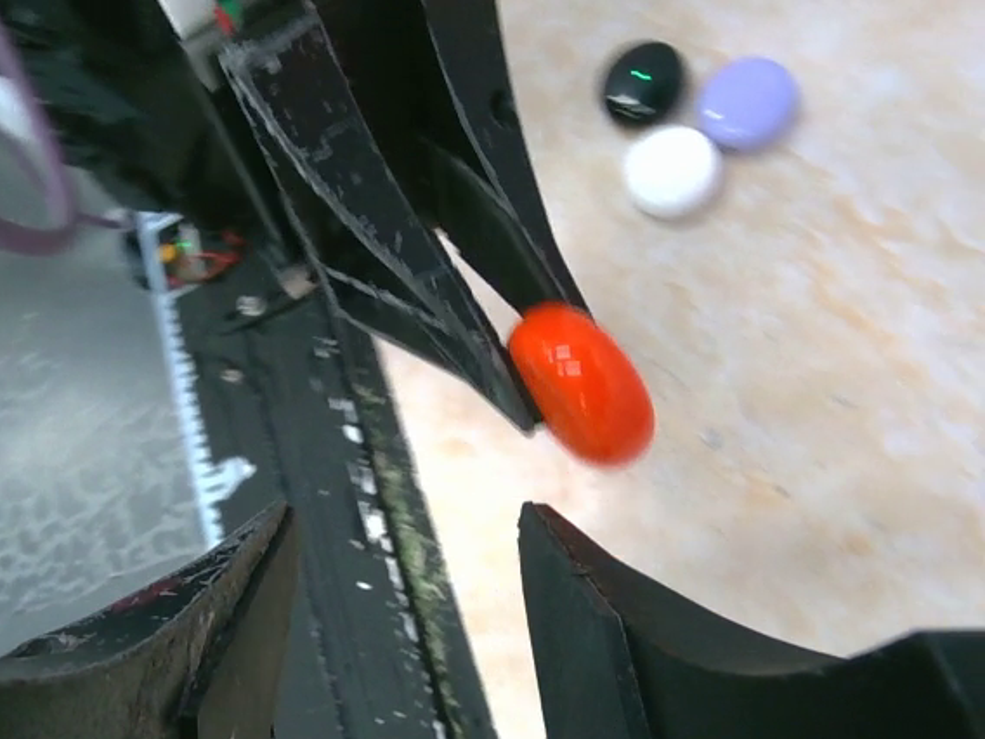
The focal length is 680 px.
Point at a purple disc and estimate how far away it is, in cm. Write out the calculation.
Position in the image: (748, 104)
Opposite edges: (717, 73), (780, 135)
Span in the image = √((780 - 717)² + (135 - 73)²) = 88 px
Physical span ≈ 4.8 cm
Depth = focal length · physical span / span in the image = 680 · 4.8 / 88 = 37.1 cm
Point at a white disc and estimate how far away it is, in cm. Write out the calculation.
Position in the image: (675, 165)
Opposite edges: (637, 205), (704, 138)
Span in the image = √((704 - 637)² + (205 - 138)²) = 95 px
Physical span ≈ 4.8 cm
Depth = focal length · physical span / span in the image = 680 · 4.8 / 95 = 34.4 cm
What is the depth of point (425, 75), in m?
0.172
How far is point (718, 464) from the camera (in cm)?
35.7
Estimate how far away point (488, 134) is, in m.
0.172
